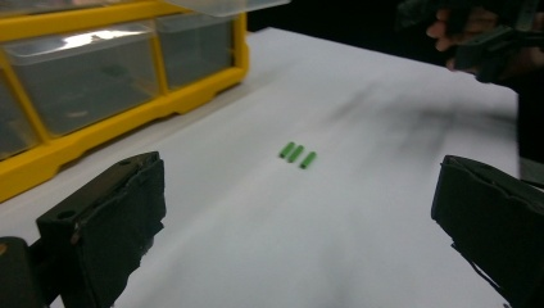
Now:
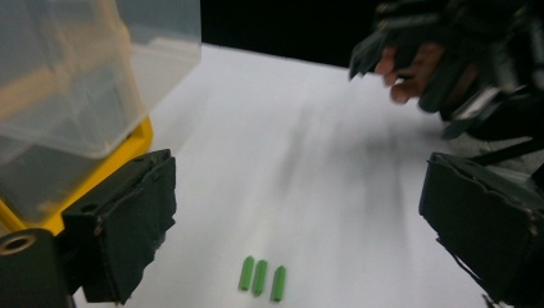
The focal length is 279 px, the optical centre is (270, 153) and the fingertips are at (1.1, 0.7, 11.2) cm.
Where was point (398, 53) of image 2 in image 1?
[450, 17]
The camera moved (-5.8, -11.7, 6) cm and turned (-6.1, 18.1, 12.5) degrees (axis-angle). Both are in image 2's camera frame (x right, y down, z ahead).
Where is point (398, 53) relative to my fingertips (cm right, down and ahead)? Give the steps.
In image 1: (450, 17)
Lens distortion: small
With the camera's turn undone = (450, 17) rotated by (6.1, -18.1, -12.5) degrees = (318, -27)
Parallax in x = 318 - 398 = -80 px
Pixels from centre = 318 - 270 = 48 px
Depth = (focal length × move right - pixels from centre × move ahead) / parallax = (279 × (-5.8) - 48 × 6) / (-80) = (-1618.2 - 288) / (-80) = -1906.2 / (-80) = 23.8 cm
Right of the camera ≈ 11.1 cm
Down from the camera ≈ -8.7 cm
Offset = (right, down, depth) - fingertips = (11.1, -8.7, 23.8) - (1.1, 0.7, 11.2) = (10.0, -9.4, 12.6) cm
Between the fingers? no
